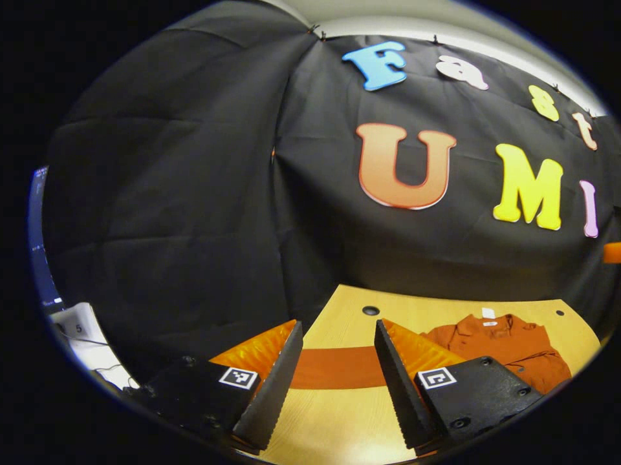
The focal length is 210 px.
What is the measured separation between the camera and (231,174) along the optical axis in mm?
570

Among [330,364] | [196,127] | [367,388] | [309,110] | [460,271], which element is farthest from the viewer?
[309,110]

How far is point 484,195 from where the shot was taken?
1.521ft

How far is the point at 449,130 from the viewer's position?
1.564 ft

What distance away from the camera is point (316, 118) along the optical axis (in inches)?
24.21

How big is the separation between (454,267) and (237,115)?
88.8 centimetres

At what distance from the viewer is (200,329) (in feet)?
1.783

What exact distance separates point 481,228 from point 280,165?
2.306 feet

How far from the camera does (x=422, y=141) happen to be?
1.701 ft

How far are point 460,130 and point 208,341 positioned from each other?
1.163 metres

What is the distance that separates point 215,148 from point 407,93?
65.9 centimetres

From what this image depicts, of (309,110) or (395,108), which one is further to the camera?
(309,110)

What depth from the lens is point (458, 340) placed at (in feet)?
1.095

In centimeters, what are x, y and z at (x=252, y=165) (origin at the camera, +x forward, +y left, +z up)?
(60.9, 19.0, 23.8)

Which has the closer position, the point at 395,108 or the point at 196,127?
the point at 196,127

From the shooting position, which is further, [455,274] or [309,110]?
[309,110]

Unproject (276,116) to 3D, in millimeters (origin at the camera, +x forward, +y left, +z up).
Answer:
(617, 137, 460)

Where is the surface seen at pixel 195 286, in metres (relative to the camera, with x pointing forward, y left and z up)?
(0.538, 0.356, -0.178)

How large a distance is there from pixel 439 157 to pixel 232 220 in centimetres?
67.2

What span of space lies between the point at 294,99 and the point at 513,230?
36.62 inches

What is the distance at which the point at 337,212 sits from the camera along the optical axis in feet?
2.113

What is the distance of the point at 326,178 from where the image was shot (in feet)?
2.084

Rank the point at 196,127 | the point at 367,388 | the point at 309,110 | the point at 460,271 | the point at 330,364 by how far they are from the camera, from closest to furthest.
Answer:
the point at 367,388
the point at 330,364
the point at 196,127
the point at 460,271
the point at 309,110
